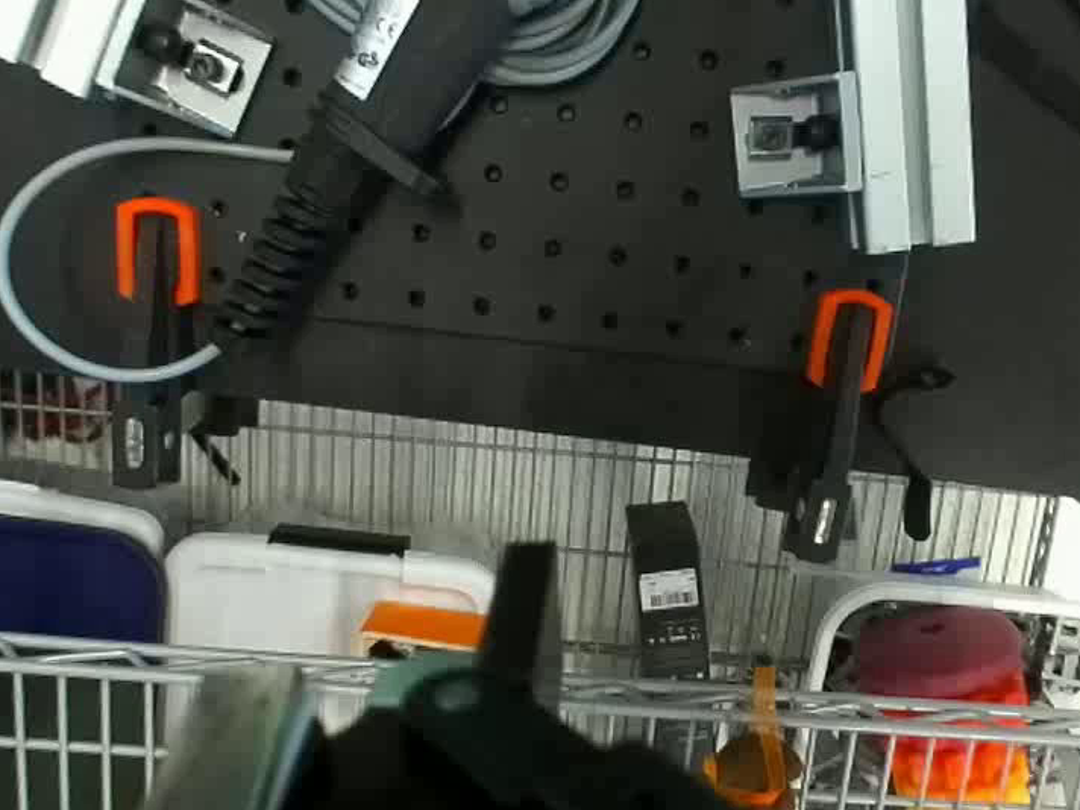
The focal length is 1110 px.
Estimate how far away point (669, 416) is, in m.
0.465
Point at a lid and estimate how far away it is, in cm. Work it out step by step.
Position in the image: (939, 653)
Edges: (854, 653), (1021, 653)
Span in the image = 1021 - 854 = 167 px
Actual span ~ 15.1 cm
Depth = focal length * actual span / span in the image = 1110 * 15.1 / 167 = 100.4 cm
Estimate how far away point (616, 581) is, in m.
1.167
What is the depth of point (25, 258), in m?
0.437
